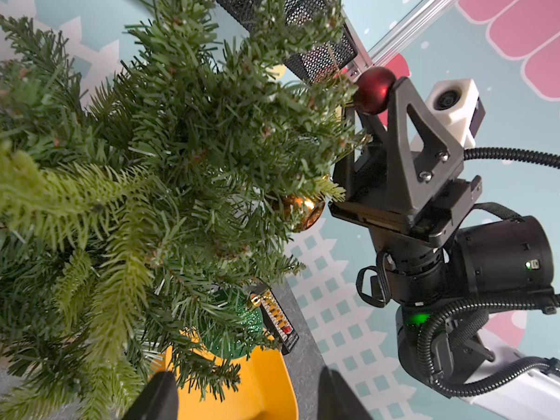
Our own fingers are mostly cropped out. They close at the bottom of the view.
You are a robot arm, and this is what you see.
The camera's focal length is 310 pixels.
**Question:** Using the camera on the wrist, should the hand be nudged up or down to point right at the small red ball located at <375, 80>?
**Answer:** Up

**Question:** Still short of the small red ball located at <375, 80> after the jaws advance 12 centimetres straight ahead?
**Answer:** Yes

**Question:** Can you confirm the small red ball located at <375, 80> lies to the right of the end effector?
**Answer:** Yes

